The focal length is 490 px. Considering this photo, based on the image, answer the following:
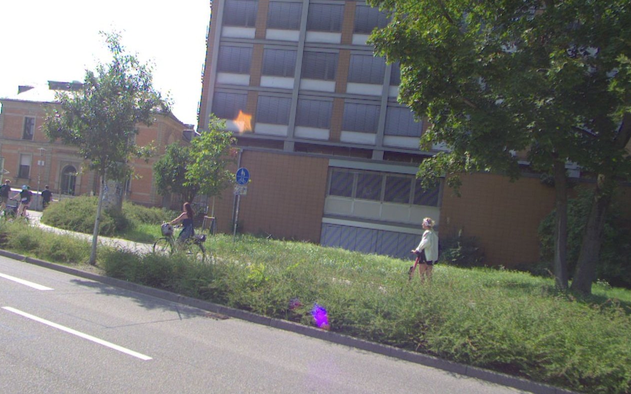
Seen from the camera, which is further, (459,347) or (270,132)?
(270,132)

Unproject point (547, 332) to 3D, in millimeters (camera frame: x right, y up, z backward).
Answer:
(2999, -1712, -6708)

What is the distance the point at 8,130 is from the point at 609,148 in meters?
58.9

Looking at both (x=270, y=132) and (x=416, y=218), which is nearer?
(x=416, y=218)

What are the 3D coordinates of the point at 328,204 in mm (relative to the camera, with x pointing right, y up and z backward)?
(614, -404, -26326)

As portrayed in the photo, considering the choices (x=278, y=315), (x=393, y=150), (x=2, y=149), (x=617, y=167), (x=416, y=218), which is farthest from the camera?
(x=2, y=149)

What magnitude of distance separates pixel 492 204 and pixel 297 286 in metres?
18.7

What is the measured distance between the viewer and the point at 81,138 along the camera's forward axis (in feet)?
36.7

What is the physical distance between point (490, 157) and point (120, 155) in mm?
9301

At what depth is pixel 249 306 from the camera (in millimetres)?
8356

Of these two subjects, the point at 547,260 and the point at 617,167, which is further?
the point at 547,260

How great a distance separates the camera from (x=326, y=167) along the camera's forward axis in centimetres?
2621

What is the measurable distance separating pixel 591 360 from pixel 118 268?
8369 millimetres

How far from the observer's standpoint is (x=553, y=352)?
6.38 m

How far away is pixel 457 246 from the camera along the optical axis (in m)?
23.8

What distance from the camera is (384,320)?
289 inches

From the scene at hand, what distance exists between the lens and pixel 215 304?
27.6 ft

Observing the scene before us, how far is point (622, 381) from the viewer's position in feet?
19.9

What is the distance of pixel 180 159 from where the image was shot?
111 feet

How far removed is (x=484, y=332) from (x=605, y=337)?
1440 mm

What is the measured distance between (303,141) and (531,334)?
32.7 meters

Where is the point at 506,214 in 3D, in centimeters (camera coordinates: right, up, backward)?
(909, -88, -2496)

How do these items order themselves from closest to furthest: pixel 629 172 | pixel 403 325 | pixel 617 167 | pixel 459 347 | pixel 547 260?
1. pixel 459 347
2. pixel 403 325
3. pixel 629 172
4. pixel 617 167
5. pixel 547 260
